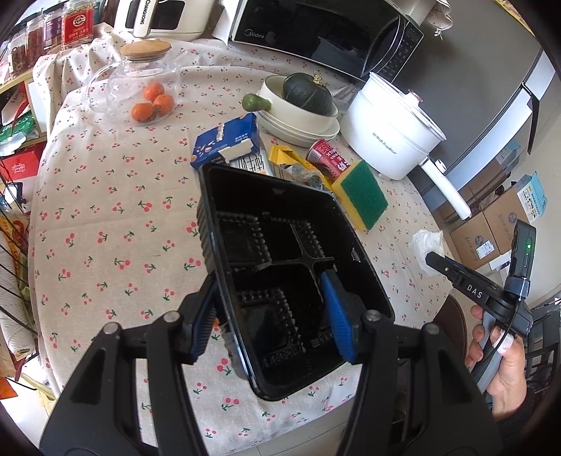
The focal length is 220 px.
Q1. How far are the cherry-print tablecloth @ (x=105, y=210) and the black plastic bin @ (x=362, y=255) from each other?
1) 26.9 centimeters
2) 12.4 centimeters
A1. 1

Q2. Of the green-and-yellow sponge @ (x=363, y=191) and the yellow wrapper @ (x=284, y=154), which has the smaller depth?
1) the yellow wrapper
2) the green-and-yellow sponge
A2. 1

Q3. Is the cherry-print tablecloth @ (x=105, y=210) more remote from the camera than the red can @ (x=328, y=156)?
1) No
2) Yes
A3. 1

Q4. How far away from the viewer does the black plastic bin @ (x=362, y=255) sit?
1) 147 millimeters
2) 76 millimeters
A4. 1

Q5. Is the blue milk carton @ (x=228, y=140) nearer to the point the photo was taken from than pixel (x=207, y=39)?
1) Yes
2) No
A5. 1

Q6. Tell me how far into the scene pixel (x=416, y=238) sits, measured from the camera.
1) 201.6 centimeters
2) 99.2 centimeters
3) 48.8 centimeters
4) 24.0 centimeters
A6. 4

